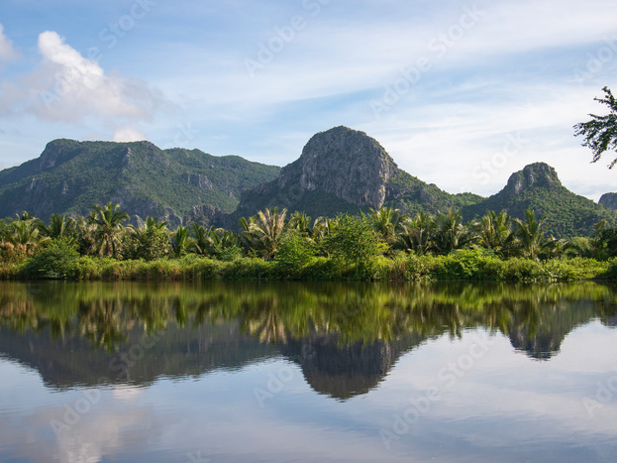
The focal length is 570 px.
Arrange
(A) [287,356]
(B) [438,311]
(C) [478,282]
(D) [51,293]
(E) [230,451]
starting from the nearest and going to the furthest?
(E) [230,451]
(A) [287,356]
(B) [438,311]
(D) [51,293]
(C) [478,282]

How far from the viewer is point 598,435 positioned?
8.49 m

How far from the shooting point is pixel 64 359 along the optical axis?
15217mm

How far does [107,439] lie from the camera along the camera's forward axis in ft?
29.3

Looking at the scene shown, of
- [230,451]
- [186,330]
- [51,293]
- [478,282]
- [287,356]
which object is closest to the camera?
[230,451]

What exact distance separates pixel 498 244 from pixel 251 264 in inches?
965

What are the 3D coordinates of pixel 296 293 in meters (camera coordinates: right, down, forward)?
(-0.69, 4.00, 37.15)

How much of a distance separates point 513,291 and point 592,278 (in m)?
16.7

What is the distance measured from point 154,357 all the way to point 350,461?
8.78 metres

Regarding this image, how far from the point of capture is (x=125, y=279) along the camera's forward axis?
57.5 meters

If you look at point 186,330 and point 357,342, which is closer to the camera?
point 357,342

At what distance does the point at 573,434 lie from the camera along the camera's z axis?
8.58 meters

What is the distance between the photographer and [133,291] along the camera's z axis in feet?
134

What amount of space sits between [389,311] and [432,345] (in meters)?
9.15

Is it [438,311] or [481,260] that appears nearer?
[438,311]

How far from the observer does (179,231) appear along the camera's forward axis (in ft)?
220

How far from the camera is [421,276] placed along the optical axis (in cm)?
5007

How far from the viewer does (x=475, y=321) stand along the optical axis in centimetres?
2178

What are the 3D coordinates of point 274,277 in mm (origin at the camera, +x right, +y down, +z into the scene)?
(-3058, 4286, 54658)

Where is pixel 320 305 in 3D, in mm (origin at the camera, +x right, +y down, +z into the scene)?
(640, 3672, 28520)

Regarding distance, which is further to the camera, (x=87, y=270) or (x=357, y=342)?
(x=87, y=270)

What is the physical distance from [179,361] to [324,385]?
4510mm

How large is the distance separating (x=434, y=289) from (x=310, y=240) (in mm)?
18694
